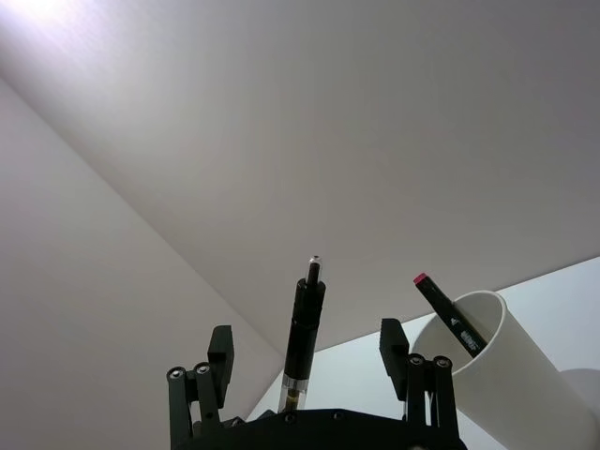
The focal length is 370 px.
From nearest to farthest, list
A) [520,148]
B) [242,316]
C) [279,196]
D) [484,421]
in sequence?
[484,421] → [520,148] → [279,196] → [242,316]

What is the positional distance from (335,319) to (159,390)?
0.399 metres

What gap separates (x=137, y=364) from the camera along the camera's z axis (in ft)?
2.509

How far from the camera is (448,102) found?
385 mm

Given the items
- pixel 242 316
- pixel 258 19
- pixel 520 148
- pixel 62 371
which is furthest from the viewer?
pixel 242 316

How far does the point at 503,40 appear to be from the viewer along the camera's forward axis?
328 millimetres

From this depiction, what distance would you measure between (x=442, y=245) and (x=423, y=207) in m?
0.061

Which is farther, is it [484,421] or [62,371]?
[62,371]

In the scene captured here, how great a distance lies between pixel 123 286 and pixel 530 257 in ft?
2.493

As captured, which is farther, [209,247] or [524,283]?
[209,247]

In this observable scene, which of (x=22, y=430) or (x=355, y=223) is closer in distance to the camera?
(x=355, y=223)

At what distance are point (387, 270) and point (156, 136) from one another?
48.2cm

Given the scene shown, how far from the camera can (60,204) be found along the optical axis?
2.618ft

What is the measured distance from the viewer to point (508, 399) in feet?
0.793

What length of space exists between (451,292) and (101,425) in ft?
2.230

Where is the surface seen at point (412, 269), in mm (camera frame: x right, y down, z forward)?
(171, 65, 547)

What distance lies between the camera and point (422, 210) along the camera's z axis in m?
0.480

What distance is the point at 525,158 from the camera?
0.375 meters

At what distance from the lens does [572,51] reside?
30.7 centimetres

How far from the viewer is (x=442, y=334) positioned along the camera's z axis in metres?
0.316

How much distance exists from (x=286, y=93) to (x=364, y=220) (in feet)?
0.689

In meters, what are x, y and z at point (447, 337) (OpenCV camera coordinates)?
(0.129, 0.096, 0.314)

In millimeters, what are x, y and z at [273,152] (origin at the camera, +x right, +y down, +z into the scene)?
(-36, -111, 562)
